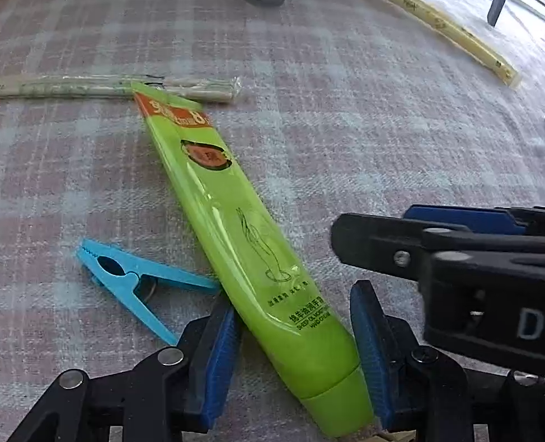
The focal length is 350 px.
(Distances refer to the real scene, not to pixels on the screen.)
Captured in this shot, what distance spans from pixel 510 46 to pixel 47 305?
491 millimetres

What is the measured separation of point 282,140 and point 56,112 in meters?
0.112

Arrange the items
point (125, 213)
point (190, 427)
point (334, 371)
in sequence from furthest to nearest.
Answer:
point (125, 213)
point (334, 371)
point (190, 427)

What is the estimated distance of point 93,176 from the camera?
129 mm

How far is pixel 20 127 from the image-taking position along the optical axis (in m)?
0.128

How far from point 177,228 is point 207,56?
10.0 cm

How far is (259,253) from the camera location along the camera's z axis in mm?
107

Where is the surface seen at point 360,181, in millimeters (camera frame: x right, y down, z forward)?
(42, -18, 159)

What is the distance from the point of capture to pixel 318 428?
0.110 metres

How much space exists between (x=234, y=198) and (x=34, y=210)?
0.280ft

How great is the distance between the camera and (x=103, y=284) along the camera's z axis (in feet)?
0.349

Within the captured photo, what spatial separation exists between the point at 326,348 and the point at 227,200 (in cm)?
5.7

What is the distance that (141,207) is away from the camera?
0.424 ft

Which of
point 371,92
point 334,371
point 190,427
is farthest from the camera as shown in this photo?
point 371,92

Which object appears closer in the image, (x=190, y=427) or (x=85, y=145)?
(x=190, y=427)

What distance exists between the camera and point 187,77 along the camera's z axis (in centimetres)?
15.8

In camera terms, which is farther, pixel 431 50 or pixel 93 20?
pixel 431 50

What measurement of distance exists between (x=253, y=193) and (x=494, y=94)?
0.248 m

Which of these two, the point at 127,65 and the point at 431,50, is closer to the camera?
the point at 127,65

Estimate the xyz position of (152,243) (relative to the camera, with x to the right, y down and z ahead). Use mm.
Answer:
(-46, 9, 125)

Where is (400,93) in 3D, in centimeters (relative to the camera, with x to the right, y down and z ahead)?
(8.1, -8.1, 19.7)

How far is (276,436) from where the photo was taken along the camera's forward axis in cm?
10.6

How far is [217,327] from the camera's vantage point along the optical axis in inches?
3.58
